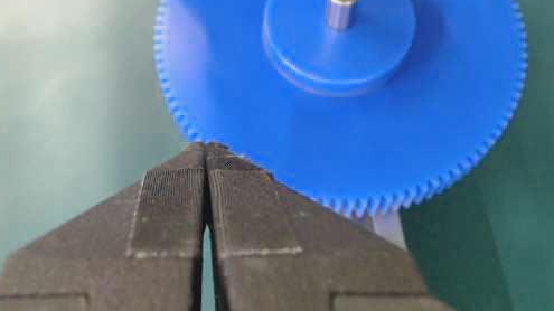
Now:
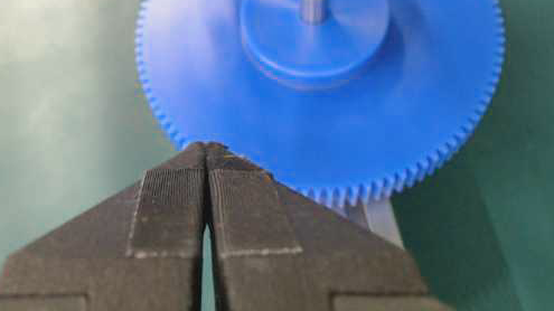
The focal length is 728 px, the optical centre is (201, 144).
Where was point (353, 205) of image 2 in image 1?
[359, 215]
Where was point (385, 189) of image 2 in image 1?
[393, 204]
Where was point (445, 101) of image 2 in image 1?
[464, 120]
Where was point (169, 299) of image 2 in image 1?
on the gripper
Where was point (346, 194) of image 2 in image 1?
[354, 205]
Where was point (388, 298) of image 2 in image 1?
on the gripper
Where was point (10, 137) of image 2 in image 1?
[17, 116]
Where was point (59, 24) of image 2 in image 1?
[73, 3]
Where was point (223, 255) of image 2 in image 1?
on the gripper
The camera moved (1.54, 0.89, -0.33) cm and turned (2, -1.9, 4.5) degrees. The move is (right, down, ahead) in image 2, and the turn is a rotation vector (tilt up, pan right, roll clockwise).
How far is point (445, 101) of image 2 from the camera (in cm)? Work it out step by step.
Match in image 1: (464, 120)
Lens distortion: small
Without the rotation = (464, 120) rotated by (-2, 1.9, -4.5) degrees = (490, 124)
Parallax in x = 490 - 445 = 45 px
Pixels from centre = 490 - 201 = 289 px
Depth = (focal length × move right - pixels from centre × move ahead) / parallax = (728 × 1.54 - 289 × (-0.33)) / 45 = (1121.12 - (-95.37)) / 45 = 1216.49 / 45 = 27.0 cm
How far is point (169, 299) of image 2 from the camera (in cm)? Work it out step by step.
Match in image 1: it moves with the camera, so can't triangulate
Depth by eye ≈ 9.1 cm
